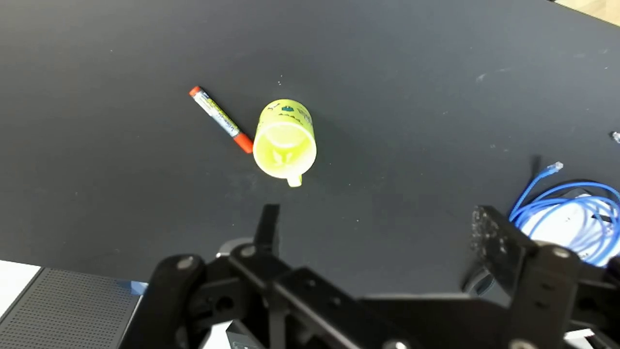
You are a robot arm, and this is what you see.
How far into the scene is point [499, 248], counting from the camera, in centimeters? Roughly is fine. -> 14 centimeters
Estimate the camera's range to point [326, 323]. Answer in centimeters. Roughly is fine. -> 8 centimeters
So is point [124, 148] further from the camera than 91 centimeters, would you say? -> No
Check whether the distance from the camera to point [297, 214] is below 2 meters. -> Yes
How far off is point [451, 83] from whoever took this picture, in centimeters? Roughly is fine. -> 55 centimeters
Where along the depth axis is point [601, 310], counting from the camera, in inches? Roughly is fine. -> 4 inches
